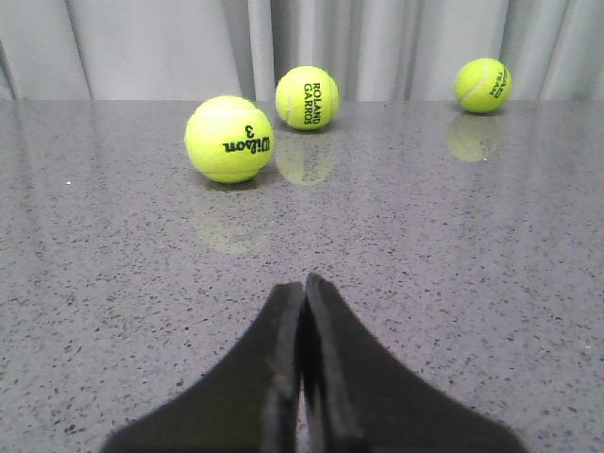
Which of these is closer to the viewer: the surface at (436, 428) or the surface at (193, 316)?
the surface at (436, 428)

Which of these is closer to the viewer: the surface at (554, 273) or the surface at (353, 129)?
the surface at (554, 273)

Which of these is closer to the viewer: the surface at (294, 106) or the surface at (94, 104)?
the surface at (294, 106)

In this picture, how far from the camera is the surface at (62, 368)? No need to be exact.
about 8 in

